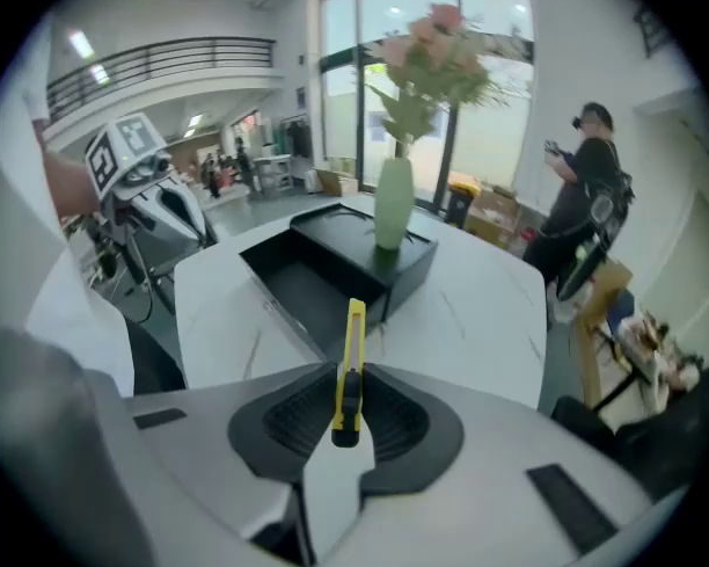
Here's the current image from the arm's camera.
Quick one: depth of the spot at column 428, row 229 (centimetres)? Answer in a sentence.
The estimated depth of the spot at column 428, row 229 from the camera is 47.8cm.
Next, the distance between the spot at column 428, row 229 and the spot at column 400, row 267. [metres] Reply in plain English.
Straight-line distance, the spot at column 428, row 229 to the spot at column 400, row 267: 0.322m.
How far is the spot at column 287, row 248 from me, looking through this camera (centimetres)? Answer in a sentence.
The estimated depth of the spot at column 287, row 248 from the camera is 34.1cm.
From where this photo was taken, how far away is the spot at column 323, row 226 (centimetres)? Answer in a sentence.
Seen from the camera, the spot at column 323, row 226 lies at a depth of 31.5cm.
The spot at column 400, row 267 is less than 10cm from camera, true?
No
